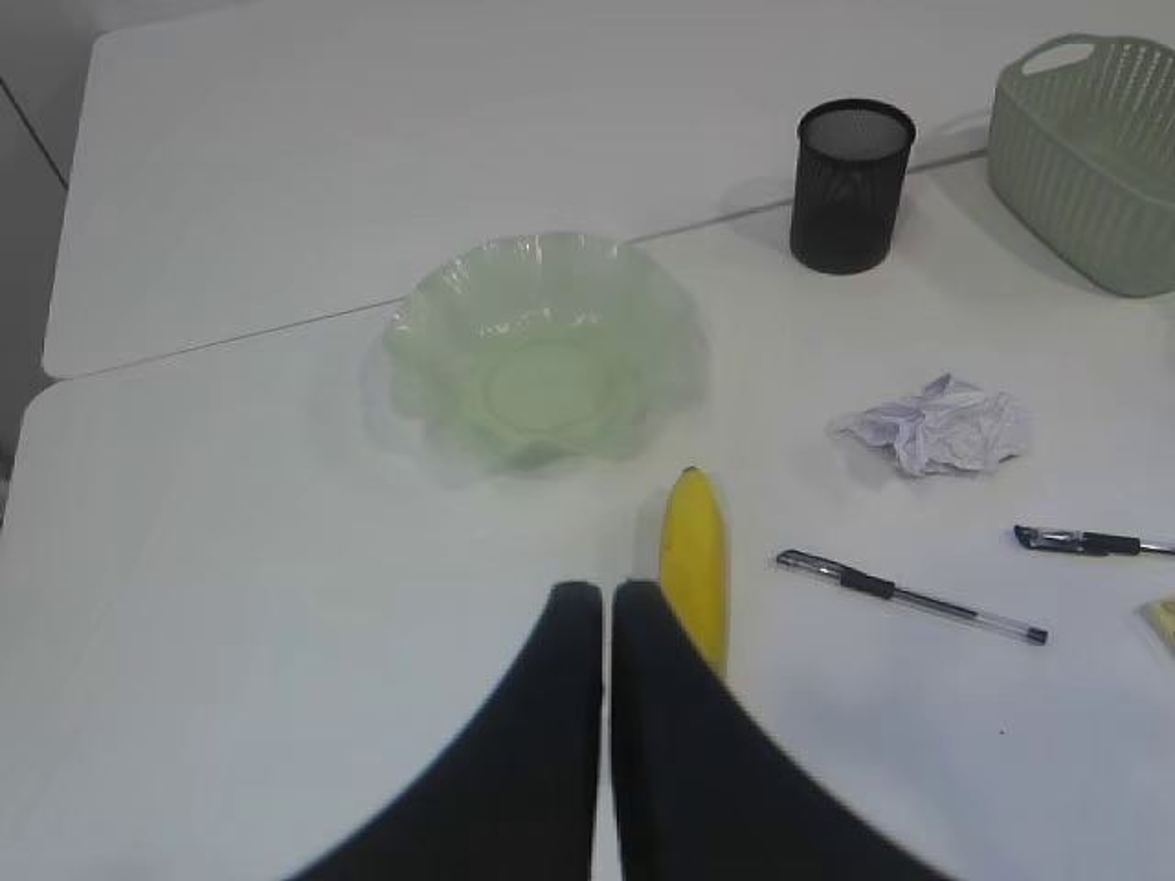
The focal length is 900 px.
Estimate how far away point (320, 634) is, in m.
0.549
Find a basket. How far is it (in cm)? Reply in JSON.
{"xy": [1084, 129], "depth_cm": 77.9}
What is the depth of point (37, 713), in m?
0.532
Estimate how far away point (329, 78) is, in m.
0.986
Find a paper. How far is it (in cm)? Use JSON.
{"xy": [957, 426], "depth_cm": 56.2}
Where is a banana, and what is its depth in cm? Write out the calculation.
Pixel: (691, 531)
Edge pixels: (661, 572), (723, 571)
Apparent span = sqrt((723 - 661)^2 + (572 - 571)^2) = 62 px
Real span ≈ 3.6 cm
Distance from the camera = focal length * real span / apparent span = 900 * 3.6 / 62 = 52.3 cm
